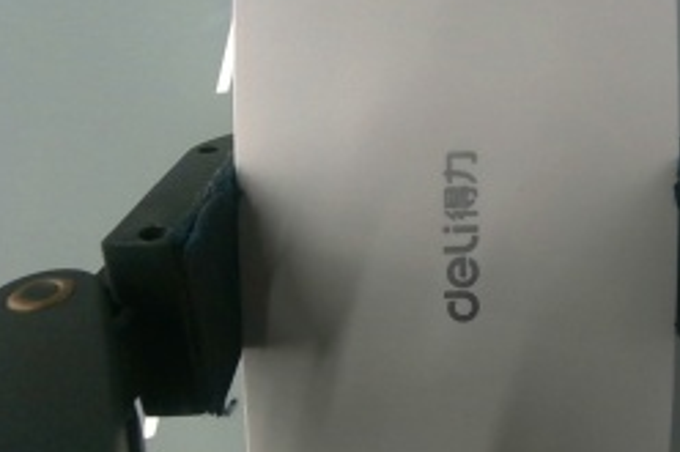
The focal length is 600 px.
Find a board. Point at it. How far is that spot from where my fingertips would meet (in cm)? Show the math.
Where the fingertips would meet: pixel (443, 188), depth ≈ 10.8 cm
Board: pixel (459, 89), depth ≈ 8.3 cm
Ahead = object depth - fingertip depth = 8.3 - 10.8 = -2.5 cm
Right of the fingertips ≈ 0.1 cm
Down from the fingertips ≈ -1.3 cm
Straight-line distance = √(ahead² + right² + down²) = √((-2.5)² + 0.1² + (-1.3)²) = 2.8 cm
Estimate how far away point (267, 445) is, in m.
0.090
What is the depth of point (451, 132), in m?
0.084
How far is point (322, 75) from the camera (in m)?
0.085
